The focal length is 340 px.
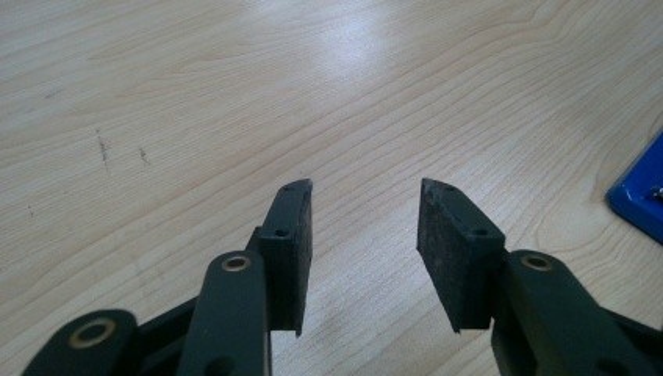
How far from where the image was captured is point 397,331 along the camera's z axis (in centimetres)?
14.3

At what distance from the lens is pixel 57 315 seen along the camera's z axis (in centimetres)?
15.3

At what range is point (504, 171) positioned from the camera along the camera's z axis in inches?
7.25

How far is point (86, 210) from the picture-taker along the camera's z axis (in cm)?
18.3

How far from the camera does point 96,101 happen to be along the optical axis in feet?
0.75

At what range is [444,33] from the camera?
0.25m

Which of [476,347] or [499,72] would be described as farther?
[499,72]

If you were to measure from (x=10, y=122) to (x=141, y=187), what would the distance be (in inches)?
4.64

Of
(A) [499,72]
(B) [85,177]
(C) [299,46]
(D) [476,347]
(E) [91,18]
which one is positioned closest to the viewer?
(D) [476,347]

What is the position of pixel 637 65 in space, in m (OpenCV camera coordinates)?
(0.203, -0.082, 0.224)

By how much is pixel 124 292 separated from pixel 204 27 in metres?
0.21

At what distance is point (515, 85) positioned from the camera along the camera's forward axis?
219 mm

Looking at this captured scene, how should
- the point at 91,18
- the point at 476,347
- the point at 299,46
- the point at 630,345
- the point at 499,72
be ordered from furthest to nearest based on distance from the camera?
1. the point at 91,18
2. the point at 299,46
3. the point at 499,72
4. the point at 476,347
5. the point at 630,345

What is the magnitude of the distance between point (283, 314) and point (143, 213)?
13.5 centimetres

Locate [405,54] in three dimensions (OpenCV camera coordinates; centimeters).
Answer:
(5.3, -9.5, 24.1)

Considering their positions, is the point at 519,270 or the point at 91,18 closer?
the point at 519,270

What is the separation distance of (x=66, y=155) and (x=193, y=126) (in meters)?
0.08

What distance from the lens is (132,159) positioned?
0.659 ft

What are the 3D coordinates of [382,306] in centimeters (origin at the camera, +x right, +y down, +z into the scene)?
(2.2, 5.2, 14.9)

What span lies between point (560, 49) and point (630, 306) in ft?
0.58

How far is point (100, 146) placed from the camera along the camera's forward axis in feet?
0.68

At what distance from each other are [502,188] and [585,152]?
0.06 m

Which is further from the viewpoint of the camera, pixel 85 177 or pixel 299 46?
pixel 299 46
